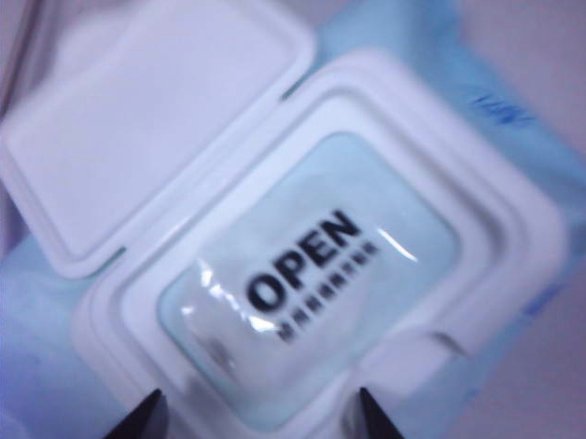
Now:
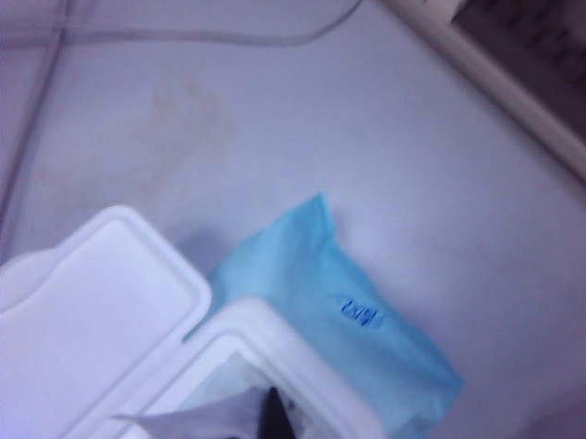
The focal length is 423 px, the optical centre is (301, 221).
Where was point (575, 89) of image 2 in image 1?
out of view
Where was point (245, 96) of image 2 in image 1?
out of view
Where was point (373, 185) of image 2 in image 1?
out of view
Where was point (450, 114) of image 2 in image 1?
out of view
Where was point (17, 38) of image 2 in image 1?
out of view
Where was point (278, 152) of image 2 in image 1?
out of view
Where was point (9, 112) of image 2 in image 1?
out of view
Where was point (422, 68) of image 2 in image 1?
out of view
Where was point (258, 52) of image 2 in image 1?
out of view
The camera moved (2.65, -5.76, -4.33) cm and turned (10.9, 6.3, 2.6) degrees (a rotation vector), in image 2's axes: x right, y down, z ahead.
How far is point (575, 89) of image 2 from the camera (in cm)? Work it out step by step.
In image 1: out of view, so can't triangulate
Estimated depth ~ 25.3 cm
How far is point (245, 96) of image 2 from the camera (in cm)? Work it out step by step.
In image 1: out of view, so can't triangulate
Estimated depth ~ 25.9 cm
